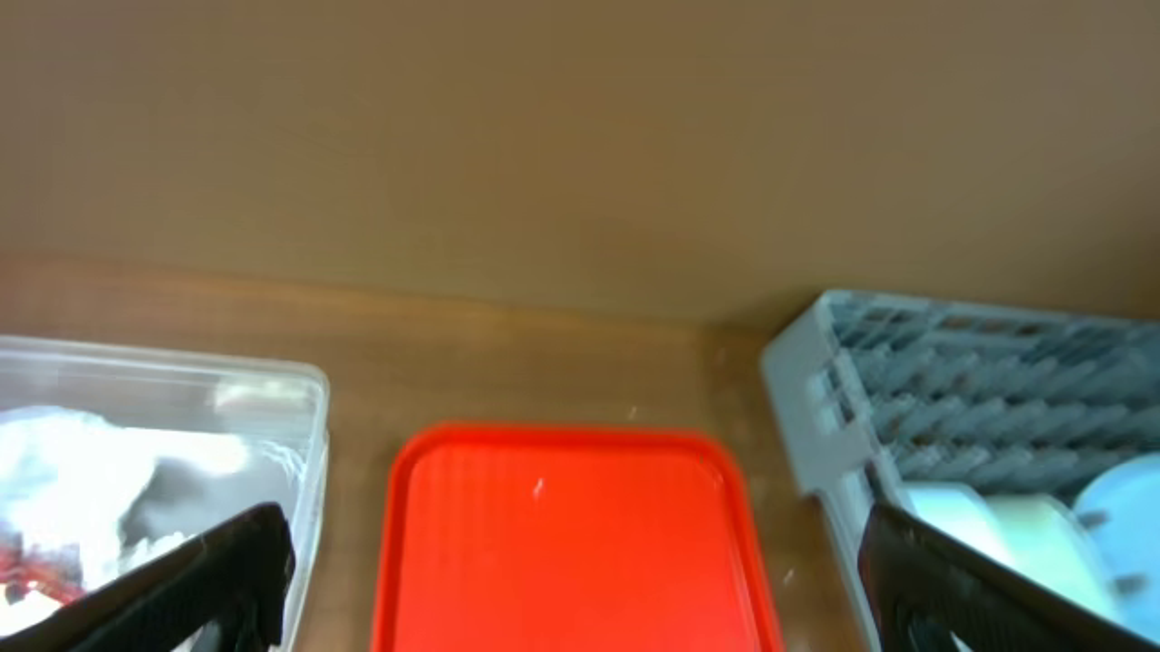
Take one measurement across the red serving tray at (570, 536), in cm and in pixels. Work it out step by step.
Physical size ≈ 29.8 cm
Edge pixels: (383, 537), (754, 537)
Size in pixels = 754 - 383 = 371 px
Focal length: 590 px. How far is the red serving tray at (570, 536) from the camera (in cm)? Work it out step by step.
Depth = focal length · physical size / size in pixels = 590 · 29.8 / 371 = 47.4 cm
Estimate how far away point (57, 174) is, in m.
0.423
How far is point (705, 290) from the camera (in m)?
0.579
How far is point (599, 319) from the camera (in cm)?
60.3
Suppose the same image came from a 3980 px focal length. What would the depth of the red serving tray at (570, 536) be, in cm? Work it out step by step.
Depth = focal length · physical size / size in pixels = 3980 · 29.8 / 371 = 319.7 cm
